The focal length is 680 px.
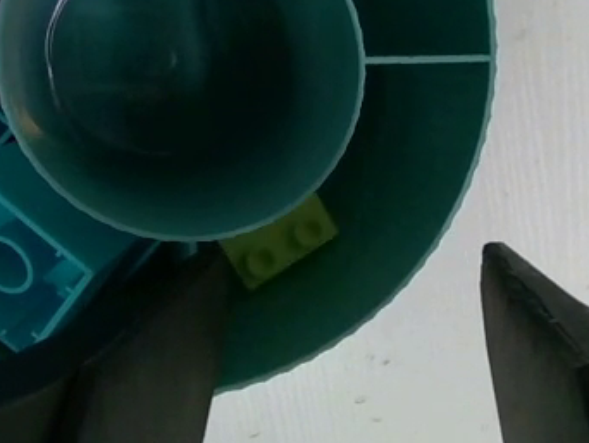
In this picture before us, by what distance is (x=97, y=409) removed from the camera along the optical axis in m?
0.088

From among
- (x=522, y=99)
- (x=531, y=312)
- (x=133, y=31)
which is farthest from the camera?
(x=522, y=99)

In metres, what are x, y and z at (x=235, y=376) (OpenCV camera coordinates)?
(-0.013, 0.035, 0.160)

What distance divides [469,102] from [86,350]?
0.110 metres

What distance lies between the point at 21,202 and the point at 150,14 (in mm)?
82

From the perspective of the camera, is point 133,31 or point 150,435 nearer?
point 150,435

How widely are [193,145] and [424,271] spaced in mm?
117

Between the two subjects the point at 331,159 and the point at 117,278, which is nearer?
the point at 331,159

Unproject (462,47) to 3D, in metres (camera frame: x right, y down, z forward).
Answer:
(0.042, -0.044, 0.165)

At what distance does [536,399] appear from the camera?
0.321 ft

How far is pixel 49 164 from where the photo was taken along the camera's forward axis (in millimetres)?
118

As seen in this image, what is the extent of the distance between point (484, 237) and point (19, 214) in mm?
198

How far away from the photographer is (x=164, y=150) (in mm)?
205

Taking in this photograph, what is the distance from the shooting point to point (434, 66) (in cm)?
17.8

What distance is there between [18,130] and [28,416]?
5.6 centimetres

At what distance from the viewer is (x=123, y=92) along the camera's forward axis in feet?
0.647

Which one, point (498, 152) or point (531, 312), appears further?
point (498, 152)

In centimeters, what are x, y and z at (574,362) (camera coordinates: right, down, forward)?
(3.4, 1.7, 8.1)

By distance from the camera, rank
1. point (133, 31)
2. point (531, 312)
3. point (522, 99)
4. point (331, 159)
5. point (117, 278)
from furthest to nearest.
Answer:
point (522, 99)
point (133, 31)
point (117, 278)
point (331, 159)
point (531, 312)

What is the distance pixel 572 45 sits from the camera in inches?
10.67

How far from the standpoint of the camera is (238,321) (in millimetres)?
177

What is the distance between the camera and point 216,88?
20.2 cm

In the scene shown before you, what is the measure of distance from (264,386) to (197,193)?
14.0 cm
